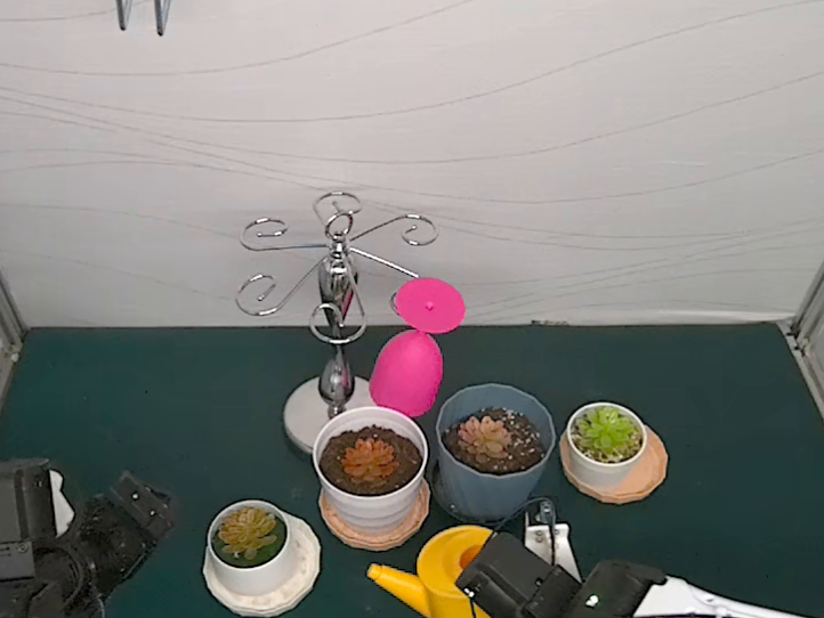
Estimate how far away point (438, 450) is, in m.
0.959
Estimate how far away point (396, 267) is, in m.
0.901
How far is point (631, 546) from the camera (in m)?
1.050
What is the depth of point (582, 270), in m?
1.206
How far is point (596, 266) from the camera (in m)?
1.200
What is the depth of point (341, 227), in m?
0.881
